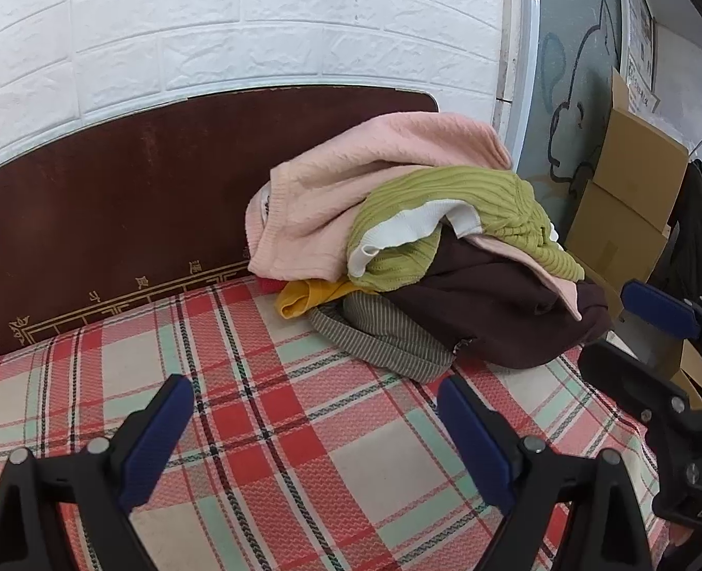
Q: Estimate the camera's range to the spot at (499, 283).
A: 0.301 m
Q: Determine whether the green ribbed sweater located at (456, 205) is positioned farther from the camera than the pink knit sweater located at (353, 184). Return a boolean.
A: false
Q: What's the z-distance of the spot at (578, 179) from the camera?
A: 0.867 m
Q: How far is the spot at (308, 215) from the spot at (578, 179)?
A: 1.063 m
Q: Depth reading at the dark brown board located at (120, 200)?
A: 0.272 m
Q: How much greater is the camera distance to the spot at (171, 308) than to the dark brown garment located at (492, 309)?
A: 0.047 m
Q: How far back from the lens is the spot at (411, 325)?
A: 0.296 m
